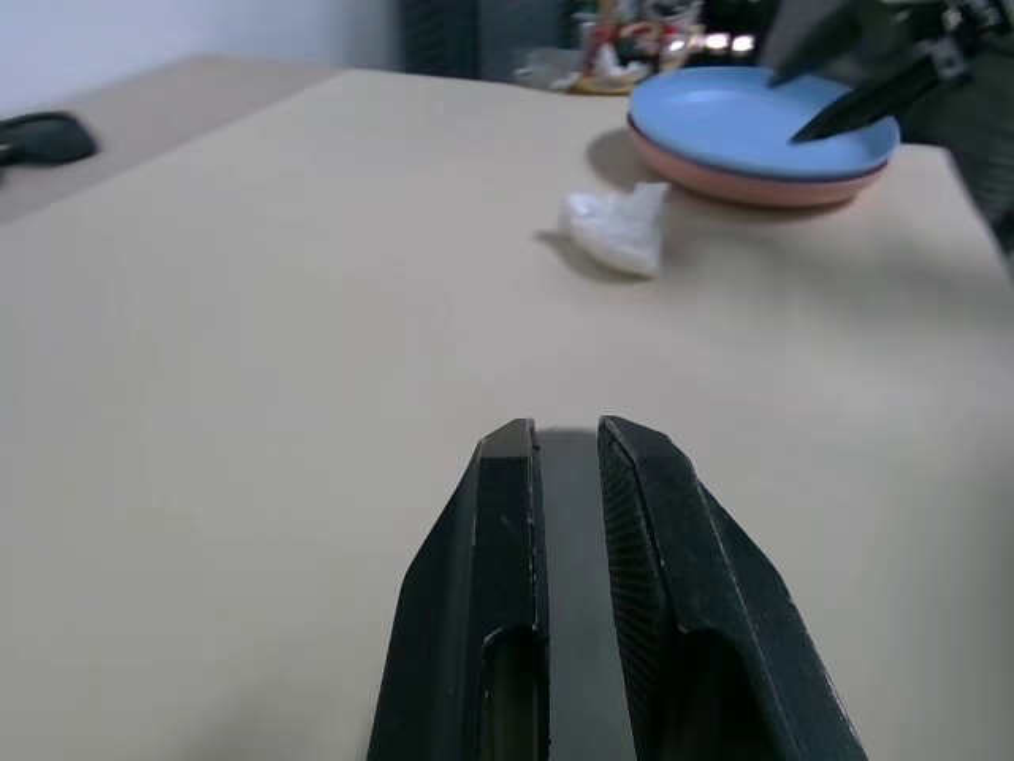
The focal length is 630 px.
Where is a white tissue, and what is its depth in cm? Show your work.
Location: (618, 229)
Opposite edges: (562, 219), (661, 230)
Span in pixels = sqrt((661 - 562)^2 + (230 - 219)^2) = 100 px
Actual span: about 5.5 cm
Depth = focal length * actual span / span in pixels = 630 * 5.5 / 100 = 34.6 cm
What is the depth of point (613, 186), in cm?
43.4
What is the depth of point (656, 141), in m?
0.412
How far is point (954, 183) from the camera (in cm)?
45.2
